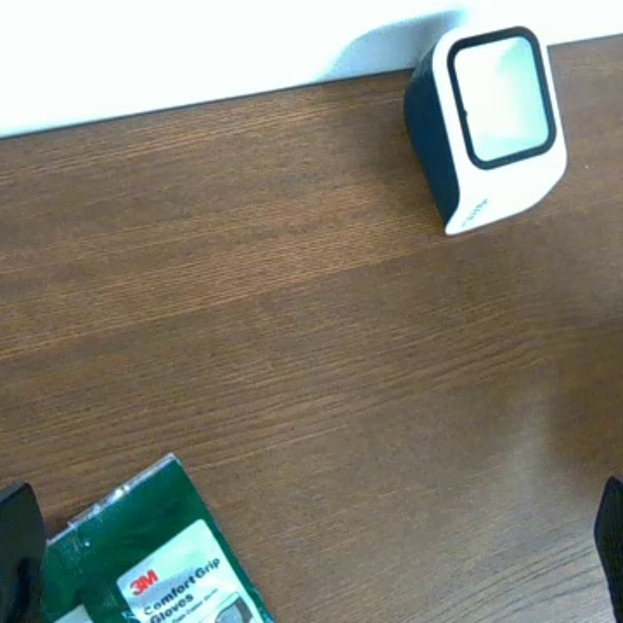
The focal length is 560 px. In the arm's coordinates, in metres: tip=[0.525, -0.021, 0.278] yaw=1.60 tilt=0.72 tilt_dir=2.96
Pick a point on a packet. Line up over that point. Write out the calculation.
Packet: pixel (139, 563)
Spot straight below the gripper: (241, 464)
Gap right in the image ≈ -0.060 m
Gap up in the image ≈ -0.058 m
Image right, in the arm's axes = (cos(yaw), sin(yaw)) = (cos(1.60), sin(1.60)) = (-0.029, 1.000)
Image up, in the arm's axes = (-sin(yaw), cos(yaw)) = (-1.000, -0.029)
Move = gap right × image right + gap up × image up = -0.060 × (-0.029, 1.000) + (-0.058) × (-1.000, -0.029) = (0.060, -0.058) m
Target = tip + move = (0.525, -0.021) + (0.060, -0.058) = (0.585, -0.079) m
Length of the move = √(0.060² + (-0.058)²) = 0.083 m
Lined up before the move (within 0.02 m)? 0.083 ≥ 0.02, so no
